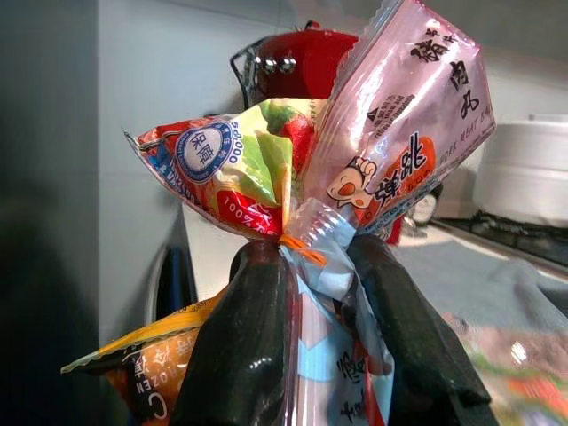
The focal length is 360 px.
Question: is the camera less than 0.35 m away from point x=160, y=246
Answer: No.

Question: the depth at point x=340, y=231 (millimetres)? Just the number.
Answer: 86

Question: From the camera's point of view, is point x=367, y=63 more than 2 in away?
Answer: Yes.

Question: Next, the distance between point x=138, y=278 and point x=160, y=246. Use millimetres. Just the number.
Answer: 70

